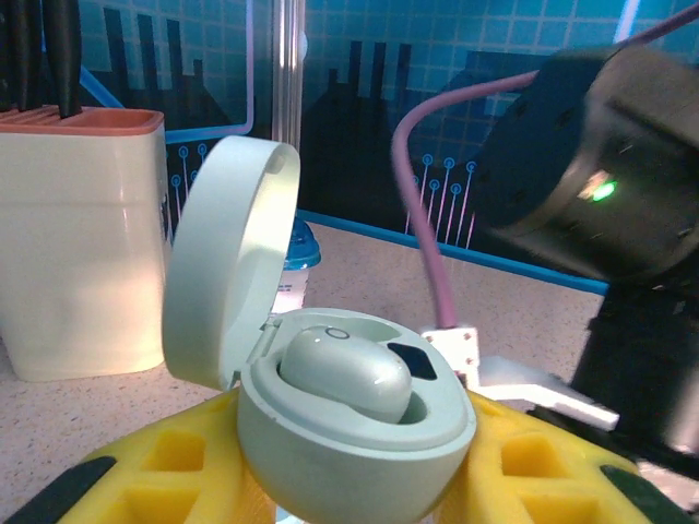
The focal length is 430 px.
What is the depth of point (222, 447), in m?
0.064
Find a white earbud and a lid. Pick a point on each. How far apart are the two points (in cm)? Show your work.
White earbud: at (331, 365), depth ≈ 6.3 cm
Lid: at (234, 229), depth ≈ 6.7 cm
Offset across the image ≈ 2.6 cm
Depth offset = 6.7 − 6.3 = 0.4 cm
Straight-line distance = √(offset across the image² + depth offset²) = √(2.6² + 0.4²) = 2.6 cm
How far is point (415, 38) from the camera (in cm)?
65.1
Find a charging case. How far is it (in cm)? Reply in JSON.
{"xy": [333, 464], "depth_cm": 5.4}
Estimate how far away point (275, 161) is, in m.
0.082
